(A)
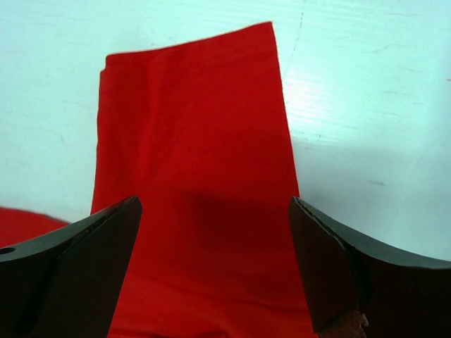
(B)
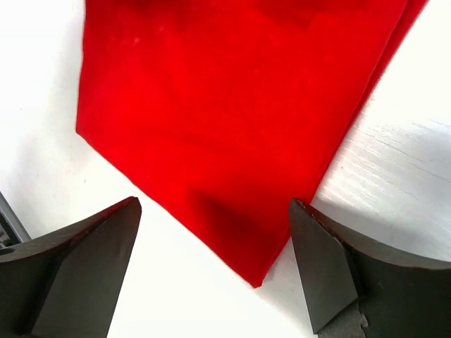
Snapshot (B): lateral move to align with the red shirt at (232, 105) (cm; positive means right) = 1.1
